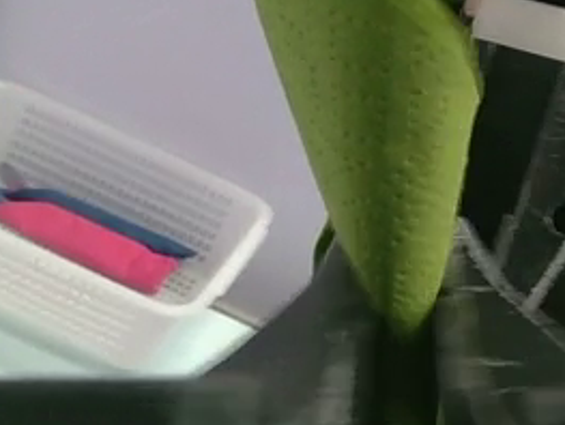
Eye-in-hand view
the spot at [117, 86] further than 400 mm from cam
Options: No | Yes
Yes
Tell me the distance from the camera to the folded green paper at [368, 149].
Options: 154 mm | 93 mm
93 mm
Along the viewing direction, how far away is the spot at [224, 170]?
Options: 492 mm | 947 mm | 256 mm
947 mm
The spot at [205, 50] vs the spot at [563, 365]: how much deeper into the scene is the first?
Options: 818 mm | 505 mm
818 mm
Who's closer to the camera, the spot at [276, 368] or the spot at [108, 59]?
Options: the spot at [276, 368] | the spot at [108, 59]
the spot at [276, 368]
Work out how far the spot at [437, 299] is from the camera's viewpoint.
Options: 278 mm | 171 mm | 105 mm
105 mm
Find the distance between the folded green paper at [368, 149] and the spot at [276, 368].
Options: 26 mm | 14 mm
26 mm
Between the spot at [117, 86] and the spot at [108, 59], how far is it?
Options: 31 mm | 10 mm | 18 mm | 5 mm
31 mm
